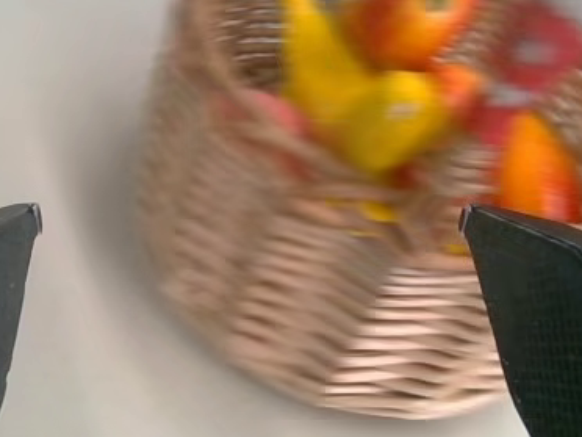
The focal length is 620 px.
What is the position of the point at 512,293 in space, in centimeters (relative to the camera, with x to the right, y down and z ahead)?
(3.1, 1.0, 9.1)

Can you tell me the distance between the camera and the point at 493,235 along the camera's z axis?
0.097 m

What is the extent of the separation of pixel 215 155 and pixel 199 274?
0.150 ft

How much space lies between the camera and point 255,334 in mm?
204

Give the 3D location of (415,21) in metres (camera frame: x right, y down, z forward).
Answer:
(0.042, -0.068, 0.215)

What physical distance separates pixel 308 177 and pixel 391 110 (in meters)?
0.029

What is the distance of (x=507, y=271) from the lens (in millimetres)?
93

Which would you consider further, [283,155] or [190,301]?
[190,301]

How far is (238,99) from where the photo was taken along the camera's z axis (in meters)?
0.181

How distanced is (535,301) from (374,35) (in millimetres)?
153

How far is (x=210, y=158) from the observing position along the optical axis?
0.186m

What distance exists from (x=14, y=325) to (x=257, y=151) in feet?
0.324

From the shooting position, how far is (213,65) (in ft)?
0.630

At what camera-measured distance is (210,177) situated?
0.619 feet

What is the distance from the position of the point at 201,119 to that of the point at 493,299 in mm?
115

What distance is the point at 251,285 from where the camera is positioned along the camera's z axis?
19.5 cm

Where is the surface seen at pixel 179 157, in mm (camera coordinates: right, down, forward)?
(-37, -20, 201)

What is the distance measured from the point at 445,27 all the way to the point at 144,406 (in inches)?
6.65

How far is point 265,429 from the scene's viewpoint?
0.733 feet
